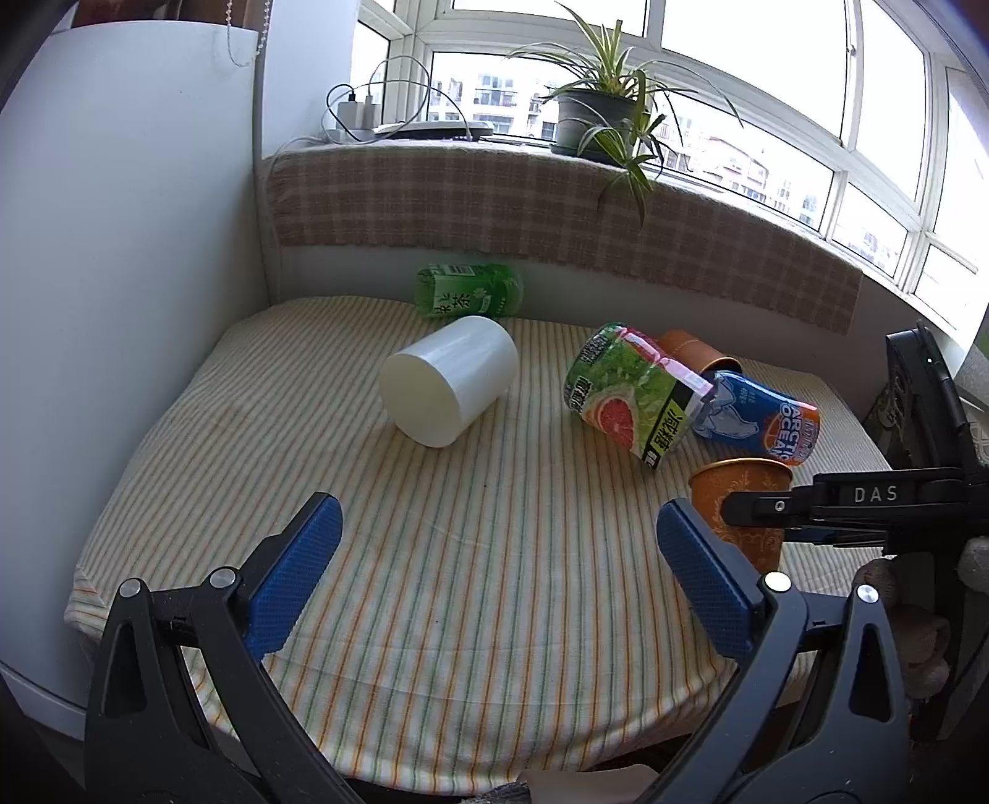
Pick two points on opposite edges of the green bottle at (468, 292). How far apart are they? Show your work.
Actual size ≈ 12.2 cm
Edge pixels: (415, 292), (522, 292)
Size in pixels = 522 - 415 = 107 px
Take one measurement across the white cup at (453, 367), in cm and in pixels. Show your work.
Actual size ≈ 11.0 cm
Edge pixels: (394, 424), (499, 325)
Size in pixels = √((499 - 394)² + (424 - 325)²) = 144 px
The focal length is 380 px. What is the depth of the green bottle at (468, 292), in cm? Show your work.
Depth = focal length × actual size / size in pixels = 380 × 12.2 / 107 = 43.3 cm
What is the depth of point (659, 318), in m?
0.478
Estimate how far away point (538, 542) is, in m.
0.220
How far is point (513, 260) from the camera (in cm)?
45.0
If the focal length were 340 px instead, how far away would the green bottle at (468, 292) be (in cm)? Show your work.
Depth = focal length × actual size / size in pixels = 340 × 12.2 / 107 = 38.8 cm
